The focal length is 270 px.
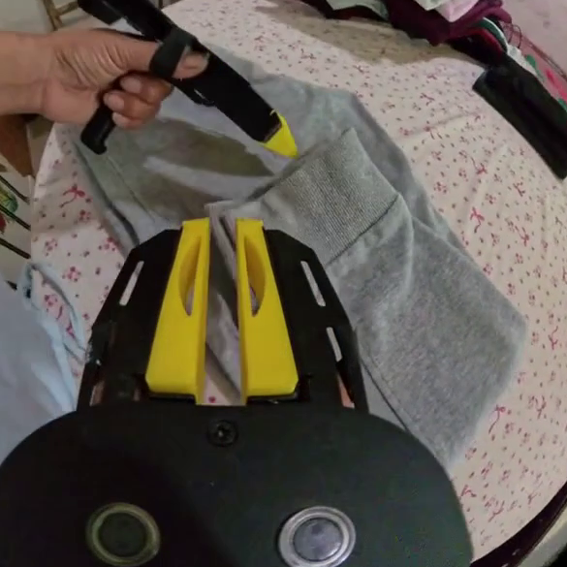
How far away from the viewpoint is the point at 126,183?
0.252 m

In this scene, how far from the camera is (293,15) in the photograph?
0.447 m

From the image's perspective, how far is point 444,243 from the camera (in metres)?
0.271

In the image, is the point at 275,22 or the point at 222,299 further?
the point at 275,22

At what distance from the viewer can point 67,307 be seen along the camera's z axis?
232 millimetres

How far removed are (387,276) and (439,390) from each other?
0.133 m

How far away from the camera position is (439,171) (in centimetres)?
35.2

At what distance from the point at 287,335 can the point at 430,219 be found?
0.920 ft

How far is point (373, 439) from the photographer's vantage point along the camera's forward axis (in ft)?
0.182

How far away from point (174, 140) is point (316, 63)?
0.320 meters

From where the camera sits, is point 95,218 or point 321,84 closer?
point 95,218

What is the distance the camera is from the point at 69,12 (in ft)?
2.452

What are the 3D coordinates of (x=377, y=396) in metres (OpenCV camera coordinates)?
(0.091, 0.108, 0.248)

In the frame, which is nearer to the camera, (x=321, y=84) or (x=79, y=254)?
(x=79, y=254)

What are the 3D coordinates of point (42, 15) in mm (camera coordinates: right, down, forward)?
(-1444, -1644, 654)

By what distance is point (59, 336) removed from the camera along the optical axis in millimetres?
222

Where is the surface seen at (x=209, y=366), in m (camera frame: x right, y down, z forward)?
(-0.065, 0.079, 0.245)

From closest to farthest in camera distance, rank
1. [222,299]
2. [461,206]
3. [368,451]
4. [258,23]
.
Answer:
[368,451] → [222,299] → [461,206] → [258,23]

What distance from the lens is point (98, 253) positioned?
25.2 cm

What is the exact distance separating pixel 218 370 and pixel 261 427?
20.7cm

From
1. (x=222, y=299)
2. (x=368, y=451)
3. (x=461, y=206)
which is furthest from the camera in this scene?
(x=461, y=206)

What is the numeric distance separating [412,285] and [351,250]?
0.250 ft

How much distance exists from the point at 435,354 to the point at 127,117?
356 mm
